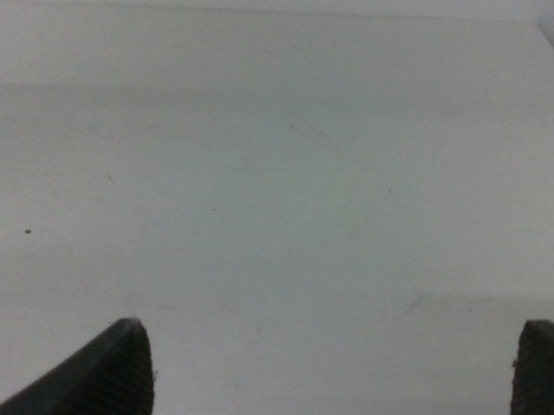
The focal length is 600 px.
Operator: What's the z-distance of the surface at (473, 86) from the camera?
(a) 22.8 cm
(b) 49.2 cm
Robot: (b) 49.2 cm
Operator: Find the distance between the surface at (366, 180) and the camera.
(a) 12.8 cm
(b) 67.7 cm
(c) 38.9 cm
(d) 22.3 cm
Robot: (c) 38.9 cm
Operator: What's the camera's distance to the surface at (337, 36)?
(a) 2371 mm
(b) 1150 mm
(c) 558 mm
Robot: (c) 558 mm
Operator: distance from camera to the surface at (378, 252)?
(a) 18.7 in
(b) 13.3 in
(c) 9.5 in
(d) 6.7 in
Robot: (b) 13.3 in
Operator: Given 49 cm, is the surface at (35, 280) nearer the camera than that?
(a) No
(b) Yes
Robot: (b) Yes
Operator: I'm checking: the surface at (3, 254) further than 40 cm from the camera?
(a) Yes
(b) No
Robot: (b) No
